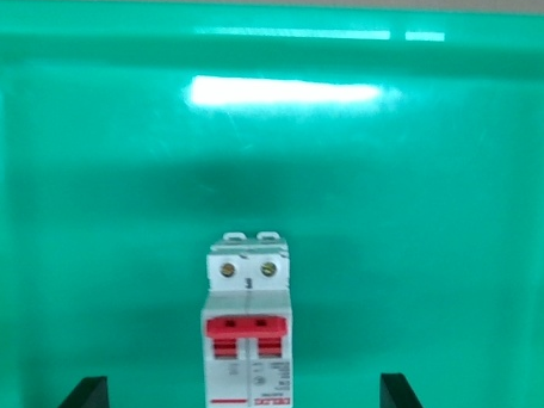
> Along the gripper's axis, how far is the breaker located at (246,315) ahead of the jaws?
0.021 m
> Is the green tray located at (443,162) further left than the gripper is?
no
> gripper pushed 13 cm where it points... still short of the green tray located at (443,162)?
no
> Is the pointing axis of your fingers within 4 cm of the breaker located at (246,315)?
yes
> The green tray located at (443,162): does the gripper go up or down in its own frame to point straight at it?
up
